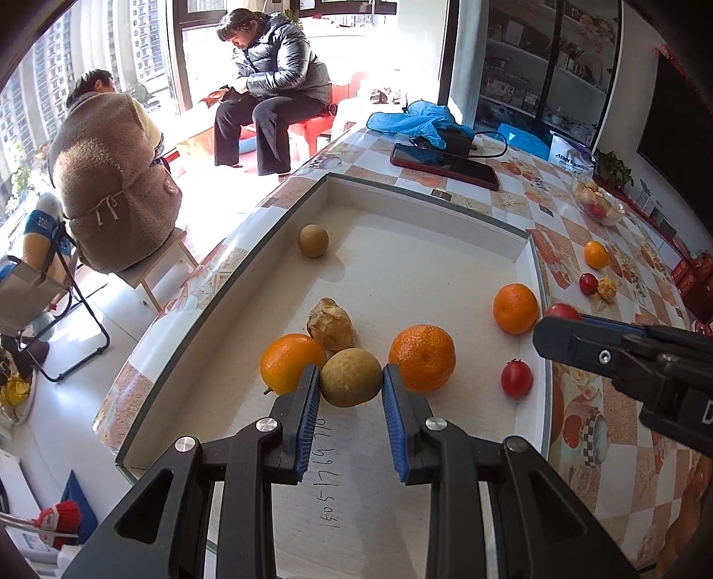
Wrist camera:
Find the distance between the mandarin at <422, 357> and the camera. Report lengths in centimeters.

The mandarin at <422, 357> sits about 13.5 centimeters away.

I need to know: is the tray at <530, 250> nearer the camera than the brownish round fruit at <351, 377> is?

no

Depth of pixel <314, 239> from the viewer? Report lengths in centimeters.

About 20.5 centimeters from the camera.

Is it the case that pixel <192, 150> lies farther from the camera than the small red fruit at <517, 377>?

yes

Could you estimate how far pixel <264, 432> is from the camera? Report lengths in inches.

About 2.8 inches.

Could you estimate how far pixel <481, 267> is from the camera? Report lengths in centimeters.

It's roughly 22.4 centimeters from the lens.

